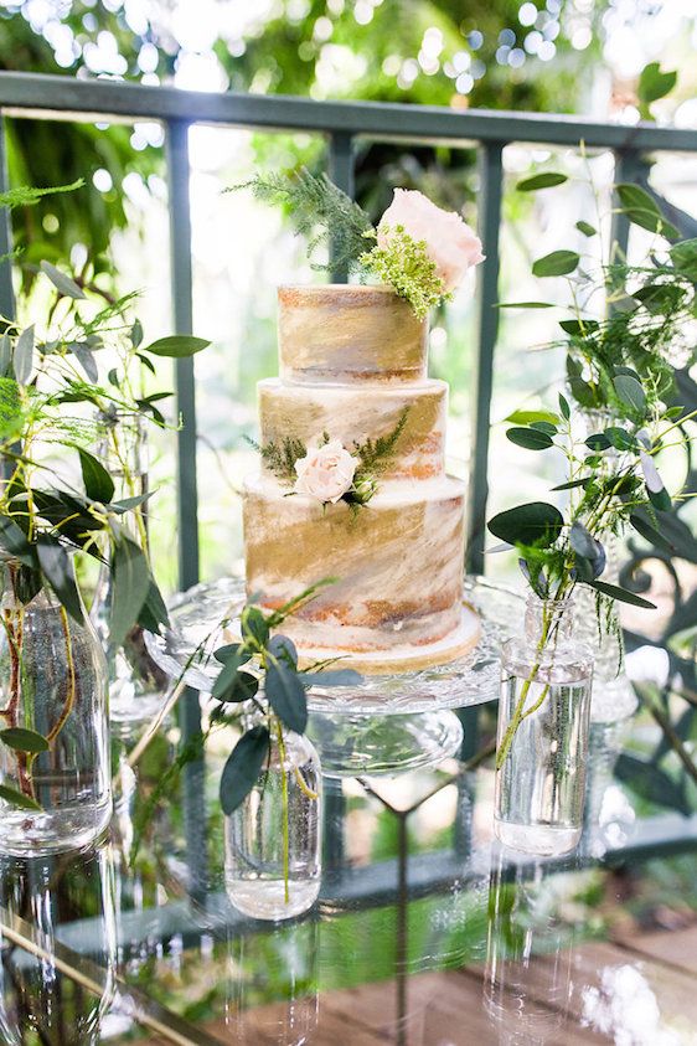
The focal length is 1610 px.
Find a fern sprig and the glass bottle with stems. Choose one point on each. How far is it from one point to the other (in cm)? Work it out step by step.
Fern sprig: at (318, 214), depth ≈ 122.5 cm
Glass bottle with stems: at (134, 654), depth ≈ 136.0 cm
Offset across the image ≈ 37.9 cm
Depth offset = 136.0 − 122.5 = 13.5 cm
Distance = √(offset across the image² + depth offset²) = √(37.9² + 13.5²) = 40.2 cm
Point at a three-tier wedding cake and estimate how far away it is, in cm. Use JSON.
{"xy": [356, 487], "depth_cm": 119.3}
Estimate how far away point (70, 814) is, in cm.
115.4
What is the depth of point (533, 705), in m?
1.15
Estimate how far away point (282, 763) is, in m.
1.06
